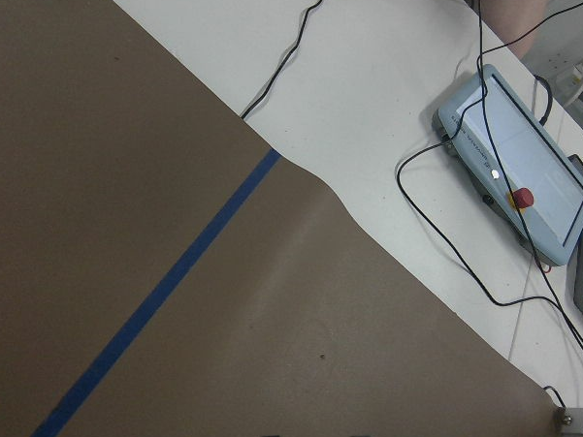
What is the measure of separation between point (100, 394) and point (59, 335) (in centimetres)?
4.0

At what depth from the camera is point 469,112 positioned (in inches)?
26.82

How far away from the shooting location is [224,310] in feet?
0.997

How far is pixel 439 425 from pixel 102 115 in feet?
1.135

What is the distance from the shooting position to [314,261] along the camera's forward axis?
1.164 feet

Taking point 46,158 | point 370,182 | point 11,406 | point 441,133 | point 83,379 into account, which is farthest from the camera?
point 441,133

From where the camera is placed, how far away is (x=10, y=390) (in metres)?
0.230

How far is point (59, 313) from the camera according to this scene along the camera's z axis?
25.4 cm

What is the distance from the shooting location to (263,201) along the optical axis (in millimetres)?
350

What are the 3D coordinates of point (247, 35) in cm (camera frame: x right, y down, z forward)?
(-5.4, -22.5, 55.5)

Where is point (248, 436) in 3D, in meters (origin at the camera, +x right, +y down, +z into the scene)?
(-0.027, 0.137, 0.282)

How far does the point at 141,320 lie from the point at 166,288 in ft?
0.083

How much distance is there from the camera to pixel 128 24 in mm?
347

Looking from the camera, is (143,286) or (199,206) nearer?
(143,286)

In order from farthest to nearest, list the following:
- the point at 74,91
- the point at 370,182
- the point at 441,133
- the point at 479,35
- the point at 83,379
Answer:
the point at 479,35, the point at 441,133, the point at 370,182, the point at 74,91, the point at 83,379

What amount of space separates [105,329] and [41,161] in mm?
112

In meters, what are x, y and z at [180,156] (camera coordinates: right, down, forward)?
(-0.081, -0.045, 0.328)

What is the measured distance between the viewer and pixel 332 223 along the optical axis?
376 mm

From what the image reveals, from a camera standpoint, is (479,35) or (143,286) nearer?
(143,286)

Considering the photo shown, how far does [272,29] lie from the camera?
57.9cm

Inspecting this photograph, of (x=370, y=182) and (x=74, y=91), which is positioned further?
(x=370, y=182)

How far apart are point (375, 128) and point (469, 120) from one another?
0.162m

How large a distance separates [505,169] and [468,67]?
22.4 cm
